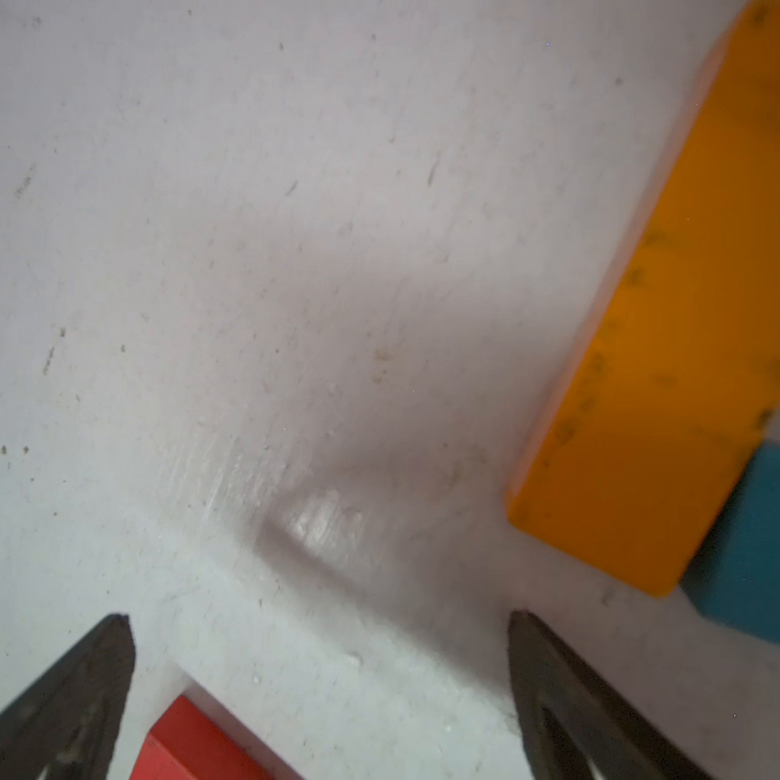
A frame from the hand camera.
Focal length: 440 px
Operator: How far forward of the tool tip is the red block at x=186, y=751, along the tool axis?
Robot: The red block at x=186, y=751 is 0.006 meters ahead.
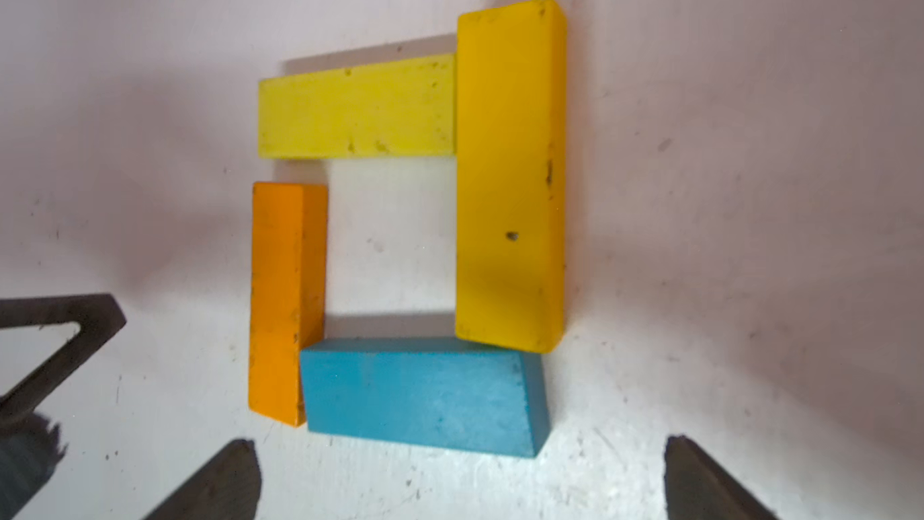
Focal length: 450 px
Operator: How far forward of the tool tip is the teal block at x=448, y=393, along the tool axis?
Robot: The teal block at x=448, y=393 is 0.041 meters ahead.
